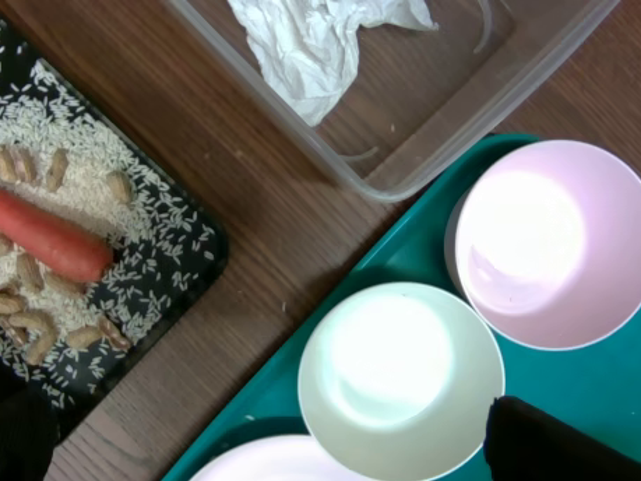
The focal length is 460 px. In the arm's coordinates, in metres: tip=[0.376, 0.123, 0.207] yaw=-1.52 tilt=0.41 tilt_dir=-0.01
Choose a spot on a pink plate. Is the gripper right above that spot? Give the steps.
Pink plate: at (275, 470)
Where the gripper would land: (262, 288)
Gap right in the picture ≈ 0.010 m
Gap up in the picture ≈ -0.123 m
Picture right, in the arm's axes = (cos(yaw), sin(yaw)) = (cos(-1.52), sin(-1.52)) = (0.051, -0.999)
Picture up, in the arm's axes = (-sin(yaw), cos(yaw)) = (0.999, 0.051)
Move = gap right × picture right + gap up × picture up = 0.010 × (0.051, -0.999) + (-0.123) × (0.999, 0.051) = (-0.122, -0.016) m
New position = tip + move = (0.376, 0.123) + (-0.122, -0.016) = (0.254, 0.107) m
Distance to move = √((-0.122)² + (-0.016)²) = 0.123 m
Lined up (within 0.02 m)? 0.123 ≥ 0.02, so no
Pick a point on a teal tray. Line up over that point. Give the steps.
Teal tray: at (626, 386)
Where the gripper would land: (262, 288)
Gap right in the picture ≈ 0.250 m
Gap up in the picture ≈ -0.064 m
Picture right, in the arm's axes = (cos(yaw), sin(yaw)) = (cos(-1.52), sin(-1.52)) = (0.051, -0.999)
Picture up, in the arm's axes = (-sin(yaw), cos(yaw)) = (0.999, 0.051)
Move = gap right × picture right + gap up × picture up = 0.250 × (0.051, -0.999) + (-0.064) × (0.999, 0.051) = (-0.051, -0.253) m
New position = tip + move = (0.376, 0.123) + (-0.051, -0.253) = (0.325, -0.130) m
Distance to move = √((-0.051)² + (-0.253)²) = 0.258 m
Already lined up (within 0.02 m)? 0.258 ≥ 0.02, so no
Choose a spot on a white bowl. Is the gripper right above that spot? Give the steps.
White bowl: at (402, 364)
Where the gripper would land: (262, 288)
Gap right in the picture ≈ 0.092 m
Gap up in the picture ≈ -0.047 m
Picture right, in the arm's axes = (cos(yaw), sin(yaw)) = (cos(-1.52), sin(-1.52)) = (0.051, -0.999)
Picture up, in the arm's axes = (-sin(yaw), cos(yaw)) = (0.999, 0.051)
Move = gap right × picture right + gap up × picture up = 0.092 × (0.051, -0.999) + (-0.047) × (0.999, 0.051) = (-0.042, -0.094) m
New position = tip + move = (0.376, 0.123) + (-0.042, -0.094) = (0.334, 0.029) m
Distance to move = √((-0.042)² + (-0.094)²) = 0.103 m
Lined up (within 0.02 m)? 0.103 ≥ 0.02, so no
